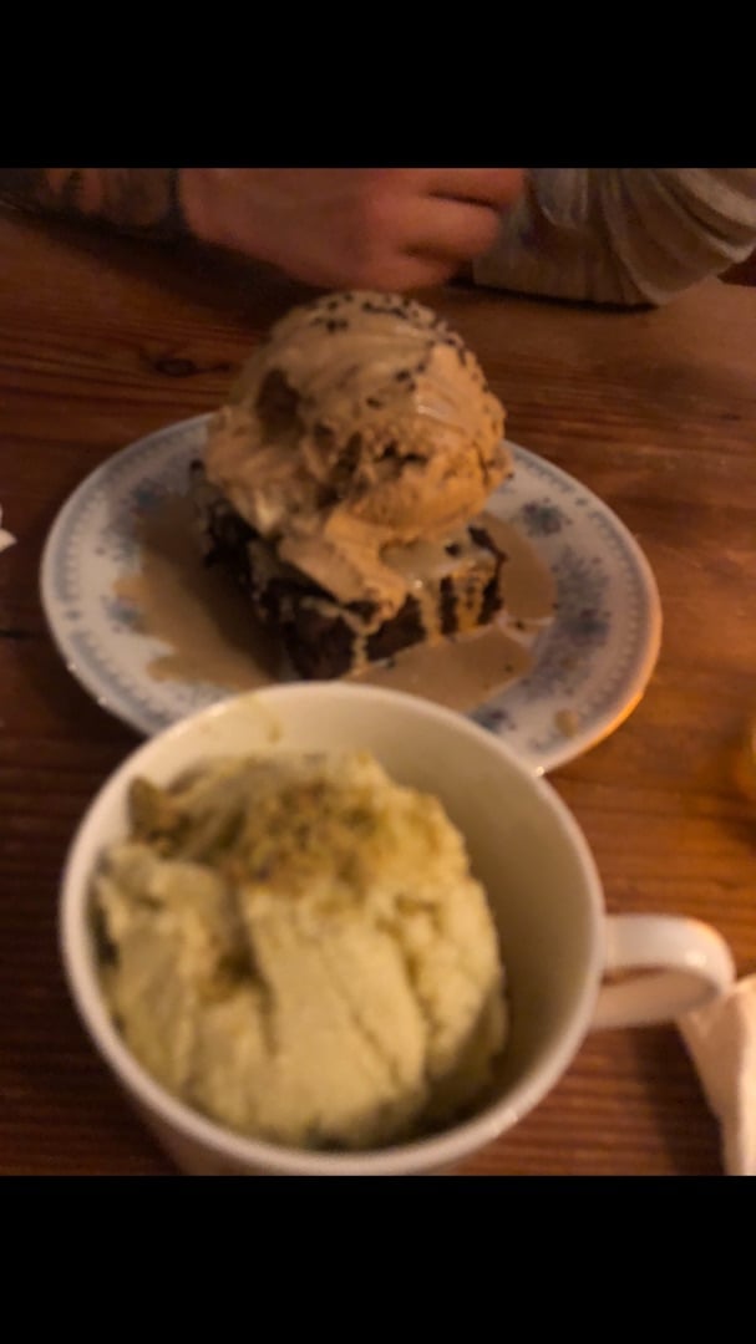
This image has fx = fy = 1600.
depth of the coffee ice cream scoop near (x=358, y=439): 39 centimeters.
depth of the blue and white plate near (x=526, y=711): 38 centimeters.
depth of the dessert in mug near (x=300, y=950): 27 centimeters.
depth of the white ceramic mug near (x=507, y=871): 30 centimeters.
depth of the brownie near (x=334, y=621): 39 centimeters.
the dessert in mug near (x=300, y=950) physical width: 7 centimeters.
